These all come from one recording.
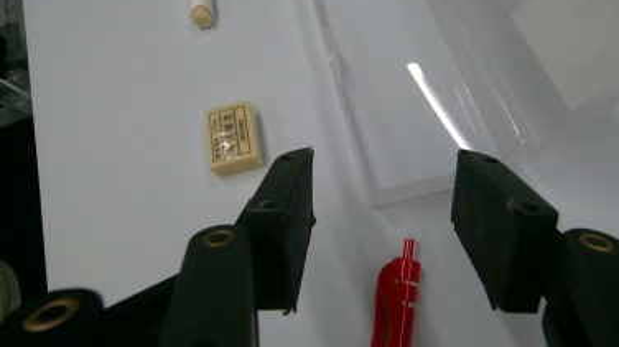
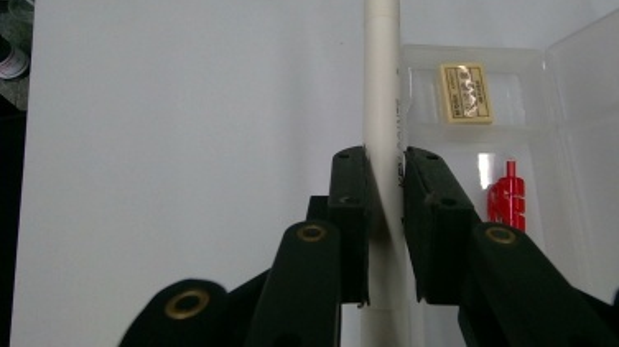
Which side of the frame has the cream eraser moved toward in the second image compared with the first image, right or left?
right
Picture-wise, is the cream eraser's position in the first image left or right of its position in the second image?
left
